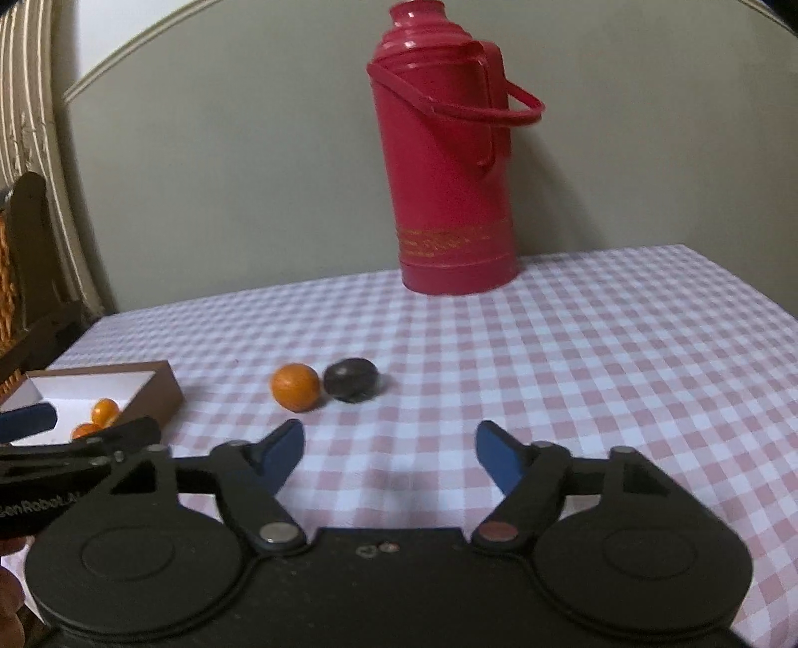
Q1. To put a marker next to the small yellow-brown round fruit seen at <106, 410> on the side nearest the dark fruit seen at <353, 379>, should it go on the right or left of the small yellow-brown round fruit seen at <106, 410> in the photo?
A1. right

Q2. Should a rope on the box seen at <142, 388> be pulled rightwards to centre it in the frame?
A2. yes

